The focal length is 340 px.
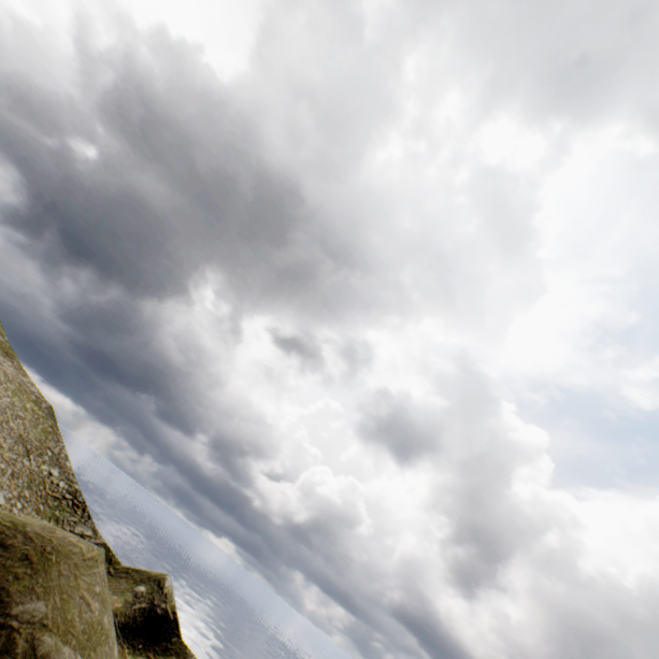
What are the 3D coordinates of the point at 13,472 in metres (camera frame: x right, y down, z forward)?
(-31.23, 14.22, 34.19)

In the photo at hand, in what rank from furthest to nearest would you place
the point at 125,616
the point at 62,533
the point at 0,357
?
the point at 0,357
the point at 125,616
the point at 62,533

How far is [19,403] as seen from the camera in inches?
1640

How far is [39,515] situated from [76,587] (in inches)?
1005

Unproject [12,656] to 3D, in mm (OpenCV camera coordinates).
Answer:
(-11256, 11646, 12195)

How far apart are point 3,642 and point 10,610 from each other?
3.48 feet

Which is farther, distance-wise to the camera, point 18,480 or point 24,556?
point 18,480

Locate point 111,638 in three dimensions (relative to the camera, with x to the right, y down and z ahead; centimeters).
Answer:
(-1099, 1562, 1728)

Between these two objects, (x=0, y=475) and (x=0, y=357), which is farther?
(x=0, y=357)

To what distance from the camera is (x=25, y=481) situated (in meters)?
35.1

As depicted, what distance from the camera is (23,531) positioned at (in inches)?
650

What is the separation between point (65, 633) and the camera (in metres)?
14.4

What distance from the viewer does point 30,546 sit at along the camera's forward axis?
1547cm

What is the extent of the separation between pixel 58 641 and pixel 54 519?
94.6 ft

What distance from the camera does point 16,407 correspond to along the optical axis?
1587 inches

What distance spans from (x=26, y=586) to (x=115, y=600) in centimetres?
2086

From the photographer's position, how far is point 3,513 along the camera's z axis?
58.4 ft

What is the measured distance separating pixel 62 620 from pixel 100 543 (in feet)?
91.0

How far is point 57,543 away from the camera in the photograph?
16917 millimetres

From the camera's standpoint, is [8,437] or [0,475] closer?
[0,475]

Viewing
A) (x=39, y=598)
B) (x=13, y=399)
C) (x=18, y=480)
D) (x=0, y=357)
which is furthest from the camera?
(x=0, y=357)

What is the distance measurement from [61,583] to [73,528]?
2733 cm

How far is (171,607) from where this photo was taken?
108ft
